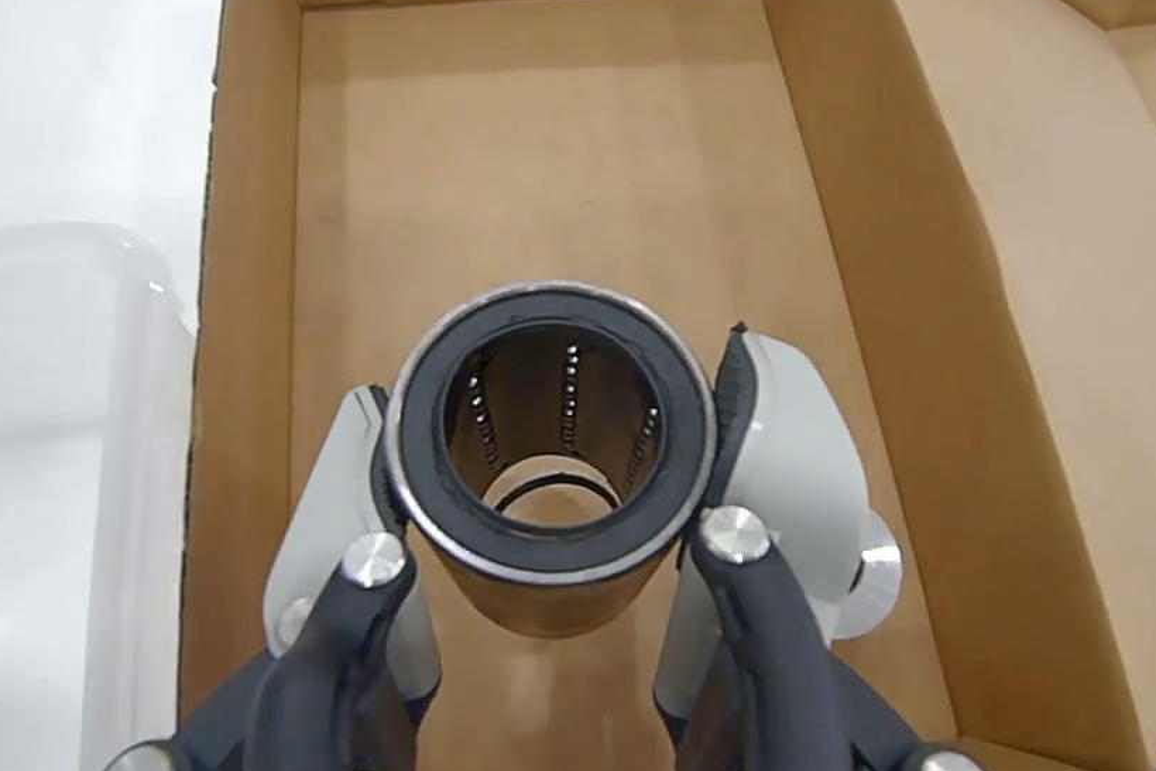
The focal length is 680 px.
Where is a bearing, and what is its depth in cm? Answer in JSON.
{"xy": [551, 550], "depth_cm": 9.9}
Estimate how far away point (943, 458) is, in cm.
20.6
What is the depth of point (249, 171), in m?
0.207
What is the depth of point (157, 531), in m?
0.131
